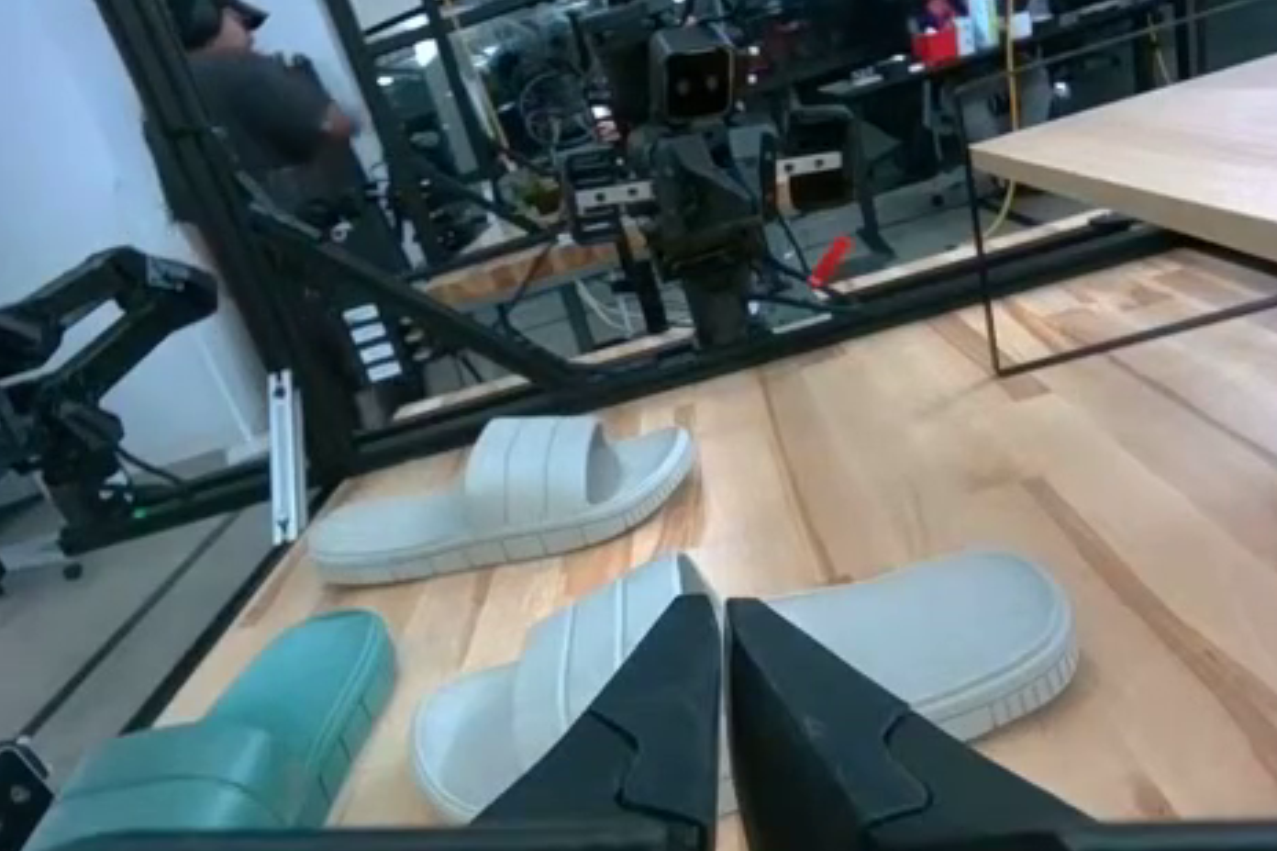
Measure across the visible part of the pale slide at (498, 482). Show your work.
Physical span ≈ 8.8 cm
Endpoints: (488, 424), (513, 559)
Apparent span = sqrt((513 - 488)^2 + (559 - 424)^2) = 137 px
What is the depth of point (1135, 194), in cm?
33.5
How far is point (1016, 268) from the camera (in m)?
0.735
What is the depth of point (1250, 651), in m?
0.312
